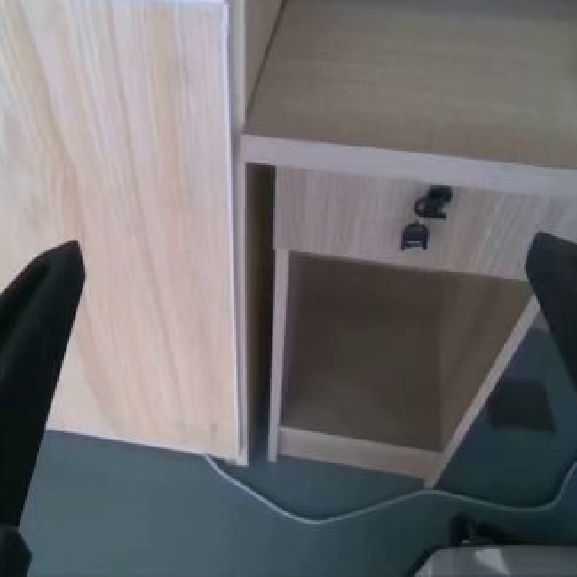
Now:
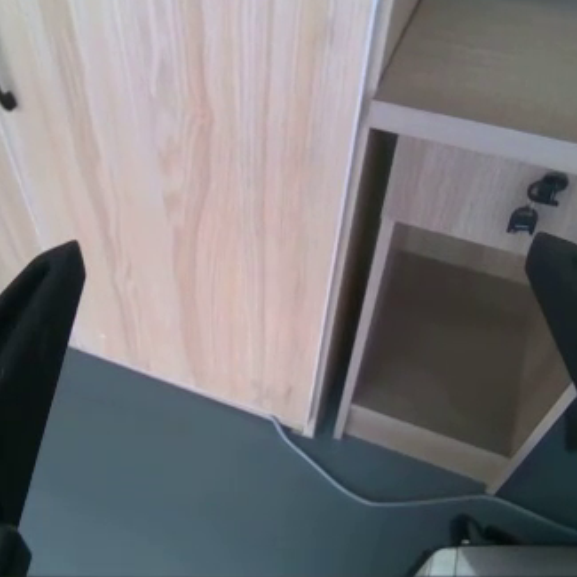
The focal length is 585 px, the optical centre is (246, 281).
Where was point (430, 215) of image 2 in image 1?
[322, 241]
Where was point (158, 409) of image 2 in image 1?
[82, 465]
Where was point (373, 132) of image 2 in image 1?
[249, 166]
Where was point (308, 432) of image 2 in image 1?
[241, 461]
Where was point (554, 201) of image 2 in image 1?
[442, 214]
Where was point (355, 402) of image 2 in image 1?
[284, 424]
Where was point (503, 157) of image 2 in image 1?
[384, 177]
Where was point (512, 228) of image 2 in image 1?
[405, 244]
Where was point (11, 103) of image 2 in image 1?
out of view
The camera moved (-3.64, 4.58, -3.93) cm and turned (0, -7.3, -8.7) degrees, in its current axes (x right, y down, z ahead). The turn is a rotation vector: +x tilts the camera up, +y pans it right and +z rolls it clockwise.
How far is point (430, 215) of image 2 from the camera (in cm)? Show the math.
Same point in image 1: (322, 241)
Lens distortion: small
Without the rotation = (322, 241) rotated by (0, 7.3, 8.7) degrees = (405, 258)
Disparity in y = 258 - 215 = 43 px
Pixels from centre = 258 - 281 = -23 px
Depth = (focal length · move down - pixels from centre · move ahead) / disparity = (585 · 4.58 - (-23) · (-3.93)) / 43 = (2679.3 - 90.39) / 43 = 2588.91 / 43 = 60.2 cm
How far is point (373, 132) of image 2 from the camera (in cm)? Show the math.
Same point in image 1: (249, 166)
Lens distortion: small
Without the rotation = (249, 166) rotated by (0, 7.3, 8.7) degrees = (341, 172)
Disparity in y = 172 - 132 = 40 px
Pixels from centre = 172 - 281 = -109 px
Depth = (focal length · move down - pixels from centre · move ahead) / disparity = (585 · 4.58 - (-109) · (-3.93)) / 40 = (2679.3 - 428.37) / 40 = 2250.93 / 40 = 56.3 cm
